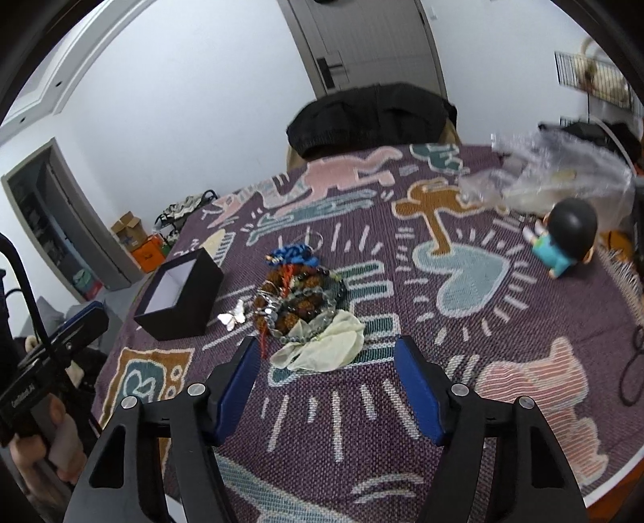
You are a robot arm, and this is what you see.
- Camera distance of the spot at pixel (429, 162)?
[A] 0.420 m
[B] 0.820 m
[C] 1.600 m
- A
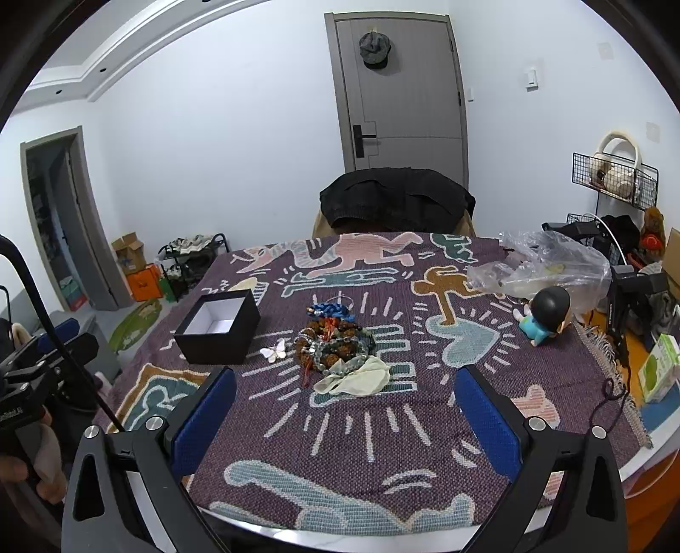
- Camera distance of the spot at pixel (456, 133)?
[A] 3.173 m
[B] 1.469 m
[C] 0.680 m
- B
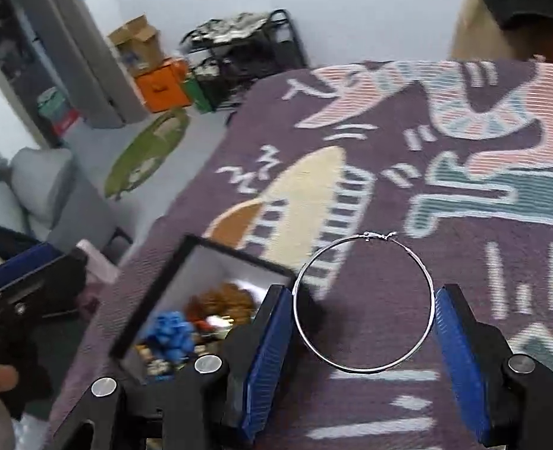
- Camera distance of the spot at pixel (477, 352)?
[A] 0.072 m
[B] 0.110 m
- A
